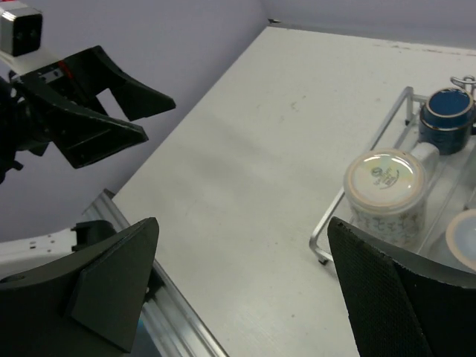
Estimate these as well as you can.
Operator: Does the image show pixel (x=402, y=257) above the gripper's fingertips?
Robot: No.
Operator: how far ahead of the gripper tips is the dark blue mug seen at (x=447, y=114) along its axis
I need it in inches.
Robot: The dark blue mug seen at (x=447, y=114) is 8.6 in ahead.
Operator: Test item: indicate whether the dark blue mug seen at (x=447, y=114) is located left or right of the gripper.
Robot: Right, I think.
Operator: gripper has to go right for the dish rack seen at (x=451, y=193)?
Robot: Yes.
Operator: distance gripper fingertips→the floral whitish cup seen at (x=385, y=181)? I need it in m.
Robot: About 0.235 m from the floral whitish cup seen at (x=385, y=181).
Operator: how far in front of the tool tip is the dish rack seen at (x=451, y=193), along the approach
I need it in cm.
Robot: 18.2 cm ahead.
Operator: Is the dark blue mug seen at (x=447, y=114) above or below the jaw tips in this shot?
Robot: The dark blue mug seen at (x=447, y=114) appears above the jaw tips in the shot.
